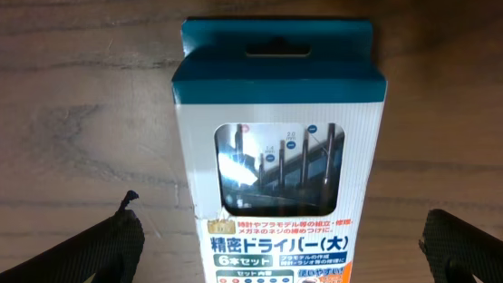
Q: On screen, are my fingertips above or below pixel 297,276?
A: Above.
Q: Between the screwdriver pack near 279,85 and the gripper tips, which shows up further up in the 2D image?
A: The screwdriver pack near 279,85.
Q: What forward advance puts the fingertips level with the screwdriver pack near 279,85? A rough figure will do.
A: 0.03 m.
